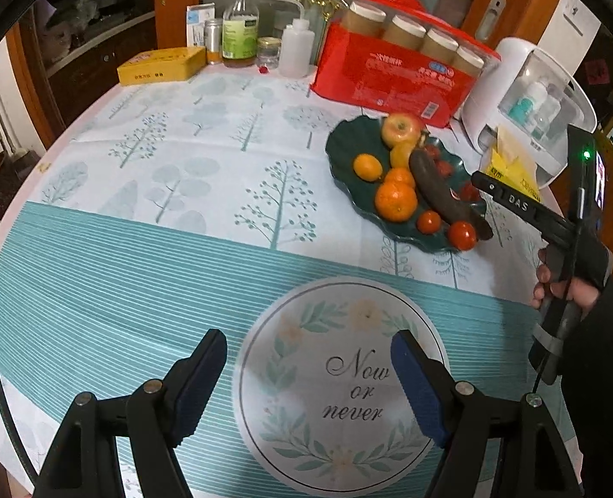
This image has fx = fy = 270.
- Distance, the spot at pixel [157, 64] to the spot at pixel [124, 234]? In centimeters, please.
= 39.5
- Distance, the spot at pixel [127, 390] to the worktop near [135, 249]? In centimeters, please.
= 13.6
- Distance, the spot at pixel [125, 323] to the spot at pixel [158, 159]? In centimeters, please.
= 21.0
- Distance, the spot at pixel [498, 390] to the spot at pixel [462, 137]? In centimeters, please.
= 49.3
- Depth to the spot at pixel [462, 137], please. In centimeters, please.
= 46.7
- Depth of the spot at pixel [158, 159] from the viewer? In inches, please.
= 11.4
